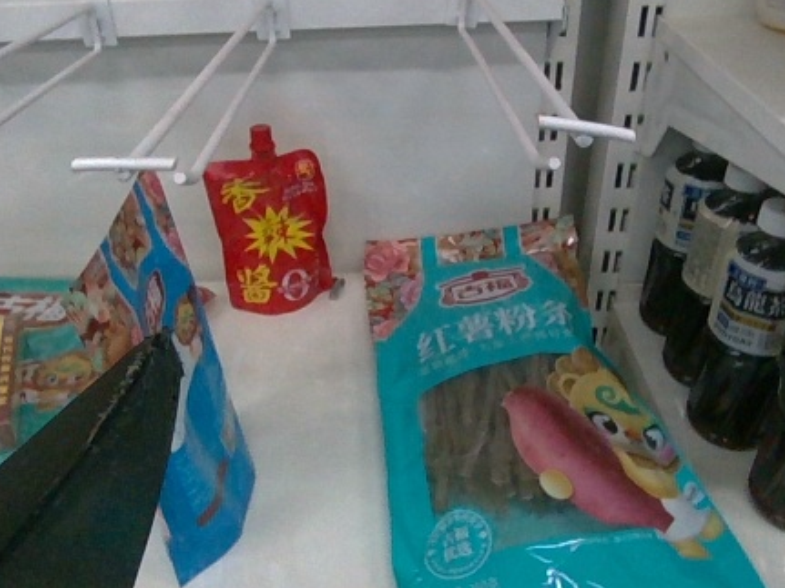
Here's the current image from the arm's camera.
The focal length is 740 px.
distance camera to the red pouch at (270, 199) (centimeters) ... 61.0
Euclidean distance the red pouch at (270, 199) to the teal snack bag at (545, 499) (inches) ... 12.6
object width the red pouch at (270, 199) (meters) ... 0.094
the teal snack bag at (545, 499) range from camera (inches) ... 16.9
